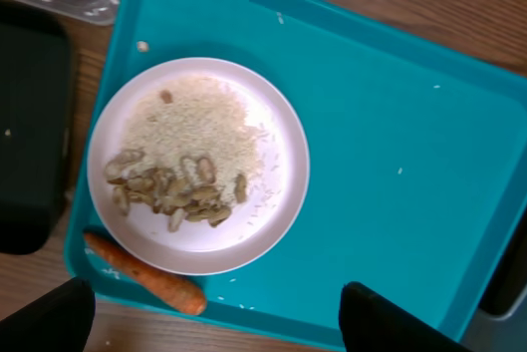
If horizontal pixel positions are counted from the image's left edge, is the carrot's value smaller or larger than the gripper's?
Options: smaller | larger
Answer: smaller
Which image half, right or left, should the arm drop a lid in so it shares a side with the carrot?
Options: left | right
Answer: left
